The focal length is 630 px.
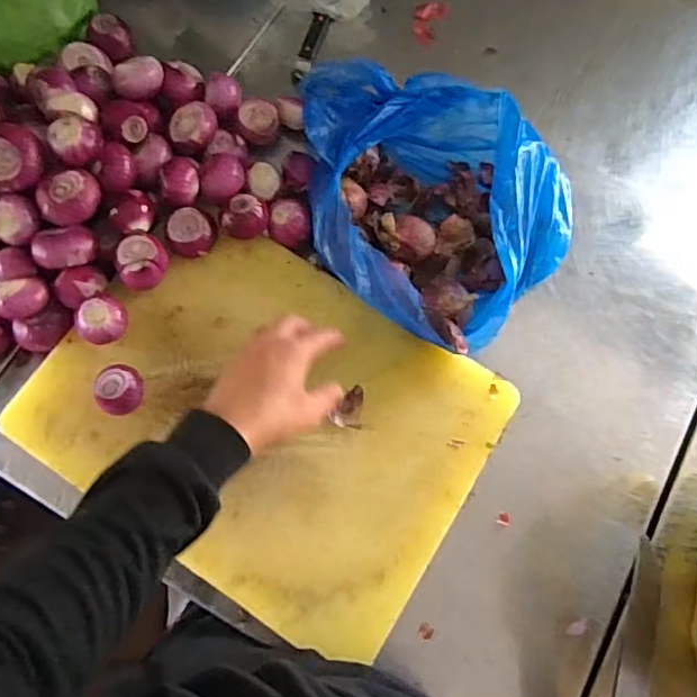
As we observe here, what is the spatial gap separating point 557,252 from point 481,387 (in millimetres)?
166

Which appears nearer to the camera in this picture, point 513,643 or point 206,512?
point 206,512

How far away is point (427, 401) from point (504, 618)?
20.5 centimetres

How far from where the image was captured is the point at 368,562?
0.559m

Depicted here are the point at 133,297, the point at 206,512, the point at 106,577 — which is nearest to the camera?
the point at 106,577

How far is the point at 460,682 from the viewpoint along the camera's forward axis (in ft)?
1.817

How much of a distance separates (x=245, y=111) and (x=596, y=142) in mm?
393

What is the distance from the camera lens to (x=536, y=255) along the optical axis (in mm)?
639

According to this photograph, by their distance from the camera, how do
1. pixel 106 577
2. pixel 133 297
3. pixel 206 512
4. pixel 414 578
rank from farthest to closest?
pixel 133 297 > pixel 414 578 > pixel 206 512 > pixel 106 577

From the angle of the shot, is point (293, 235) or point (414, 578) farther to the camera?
point (293, 235)

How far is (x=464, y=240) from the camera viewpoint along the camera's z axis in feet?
2.118

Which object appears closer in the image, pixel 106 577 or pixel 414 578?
pixel 106 577

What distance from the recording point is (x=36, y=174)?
574 millimetres

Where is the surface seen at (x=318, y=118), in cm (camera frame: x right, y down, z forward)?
(-3.2, -23.7, 64.7)

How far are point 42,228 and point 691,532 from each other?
68.9 centimetres

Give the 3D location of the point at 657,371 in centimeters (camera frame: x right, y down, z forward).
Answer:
(30.6, 2.2, 64.1)

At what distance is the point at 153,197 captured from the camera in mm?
640

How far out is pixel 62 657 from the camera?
0.366 metres

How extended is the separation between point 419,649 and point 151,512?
0.284 m

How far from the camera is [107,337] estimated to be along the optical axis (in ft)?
1.944

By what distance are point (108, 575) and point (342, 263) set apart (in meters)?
0.352

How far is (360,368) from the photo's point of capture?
606mm

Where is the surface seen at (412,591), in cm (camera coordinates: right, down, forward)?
(5.4, 21.0, 55.4)
